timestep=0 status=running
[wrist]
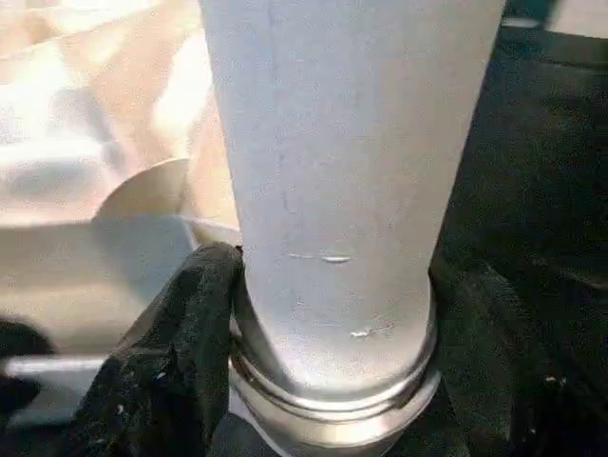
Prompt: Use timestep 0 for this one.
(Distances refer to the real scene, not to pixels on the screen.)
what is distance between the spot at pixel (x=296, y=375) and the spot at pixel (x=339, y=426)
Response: 16 mm

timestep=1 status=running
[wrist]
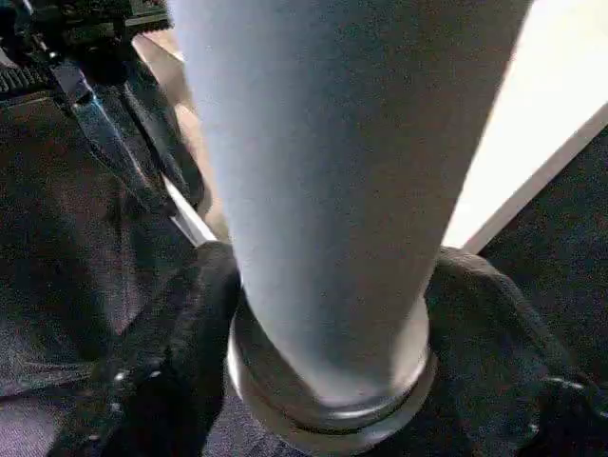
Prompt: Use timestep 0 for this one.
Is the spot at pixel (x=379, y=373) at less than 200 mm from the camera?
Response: yep

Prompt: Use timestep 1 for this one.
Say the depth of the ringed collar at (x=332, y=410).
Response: 93 mm

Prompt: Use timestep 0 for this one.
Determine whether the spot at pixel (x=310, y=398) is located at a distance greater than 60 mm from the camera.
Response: yep

